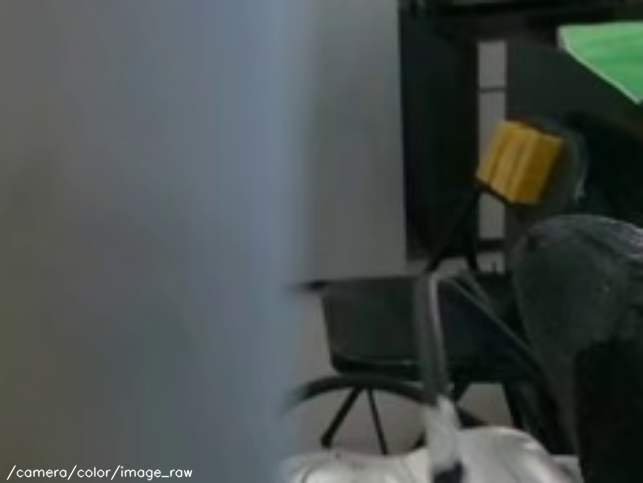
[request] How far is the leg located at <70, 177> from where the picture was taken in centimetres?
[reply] 5.3
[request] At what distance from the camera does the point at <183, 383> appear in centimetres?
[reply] 5.8
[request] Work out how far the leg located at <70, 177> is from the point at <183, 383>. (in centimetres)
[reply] 1.5
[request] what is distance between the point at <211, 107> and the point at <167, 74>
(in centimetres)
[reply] 0.3
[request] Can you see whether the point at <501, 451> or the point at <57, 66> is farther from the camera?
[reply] point at <501, 451>
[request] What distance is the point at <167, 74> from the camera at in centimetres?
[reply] 5.2
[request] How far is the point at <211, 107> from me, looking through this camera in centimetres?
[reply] 5.3
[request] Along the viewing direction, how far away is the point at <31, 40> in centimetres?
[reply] 5.1
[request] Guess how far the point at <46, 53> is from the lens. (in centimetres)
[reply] 5.1
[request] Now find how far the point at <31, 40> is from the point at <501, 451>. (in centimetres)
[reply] 23.8
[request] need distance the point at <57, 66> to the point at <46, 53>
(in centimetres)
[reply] 0.1
